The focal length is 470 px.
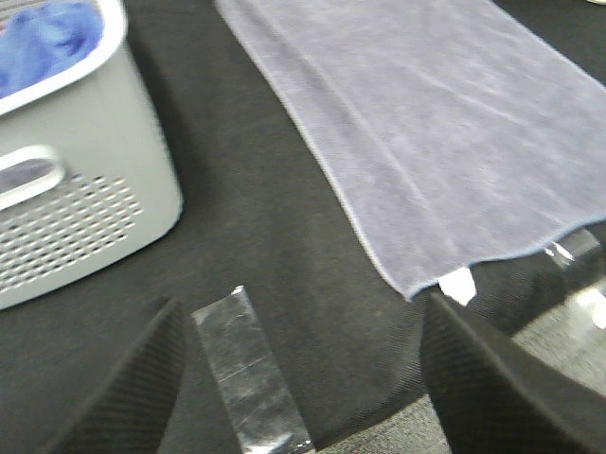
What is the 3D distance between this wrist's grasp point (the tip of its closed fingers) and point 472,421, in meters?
0.045

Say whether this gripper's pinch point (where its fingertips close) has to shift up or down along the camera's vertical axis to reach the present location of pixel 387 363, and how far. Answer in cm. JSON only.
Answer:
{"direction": "down", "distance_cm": 8.3}

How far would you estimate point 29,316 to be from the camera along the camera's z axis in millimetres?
372

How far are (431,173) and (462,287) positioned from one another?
11.4cm

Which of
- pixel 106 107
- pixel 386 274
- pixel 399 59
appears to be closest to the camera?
pixel 106 107

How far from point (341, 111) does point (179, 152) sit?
0.169 meters

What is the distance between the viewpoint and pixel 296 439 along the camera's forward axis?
1.035 feet

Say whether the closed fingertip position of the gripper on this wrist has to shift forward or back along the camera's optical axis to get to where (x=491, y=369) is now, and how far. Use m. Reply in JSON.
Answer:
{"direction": "back", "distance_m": 0.037}

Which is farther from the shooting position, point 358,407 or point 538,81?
point 538,81

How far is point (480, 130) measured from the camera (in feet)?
1.510

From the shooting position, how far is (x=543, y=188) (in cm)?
41.9

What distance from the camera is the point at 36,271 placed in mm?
348

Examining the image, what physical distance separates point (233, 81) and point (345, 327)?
0.299 metres

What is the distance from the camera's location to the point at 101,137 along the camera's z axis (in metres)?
0.289

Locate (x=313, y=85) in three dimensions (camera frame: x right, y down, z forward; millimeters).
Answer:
(14, -131, 507)

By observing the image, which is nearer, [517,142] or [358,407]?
[358,407]

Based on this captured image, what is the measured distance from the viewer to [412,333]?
0.352 m

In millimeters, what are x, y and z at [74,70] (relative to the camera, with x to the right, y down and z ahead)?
(-119, -71, 247)

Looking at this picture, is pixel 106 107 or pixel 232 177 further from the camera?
pixel 232 177

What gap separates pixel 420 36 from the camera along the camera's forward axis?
0.546 meters

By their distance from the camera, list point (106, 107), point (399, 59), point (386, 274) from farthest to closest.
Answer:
1. point (399, 59)
2. point (386, 274)
3. point (106, 107)

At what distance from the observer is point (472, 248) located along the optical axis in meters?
0.386

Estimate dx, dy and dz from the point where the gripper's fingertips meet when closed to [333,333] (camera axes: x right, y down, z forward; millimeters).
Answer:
(25, 65, 233)

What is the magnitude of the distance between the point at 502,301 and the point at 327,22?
1.244ft

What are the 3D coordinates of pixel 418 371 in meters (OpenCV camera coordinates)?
(0.084, 0.119, 0.340)

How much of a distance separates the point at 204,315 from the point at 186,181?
0.137m

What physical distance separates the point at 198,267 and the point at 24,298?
133 millimetres
